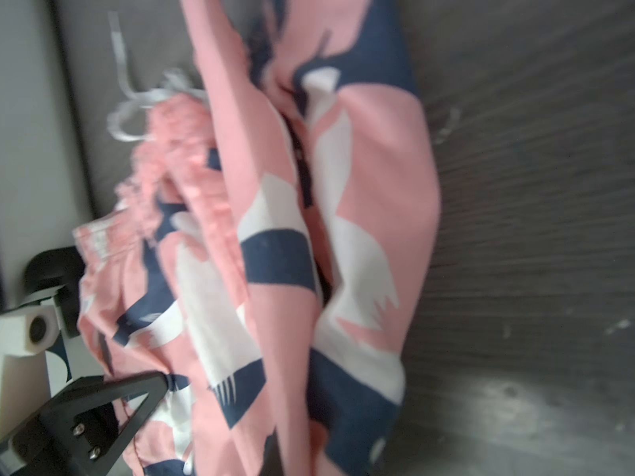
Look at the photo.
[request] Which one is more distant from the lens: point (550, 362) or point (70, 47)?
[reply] point (70, 47)
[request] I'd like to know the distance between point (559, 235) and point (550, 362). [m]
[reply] 0.038
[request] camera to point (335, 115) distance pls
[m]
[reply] 0.085
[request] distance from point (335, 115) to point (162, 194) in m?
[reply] 0.105
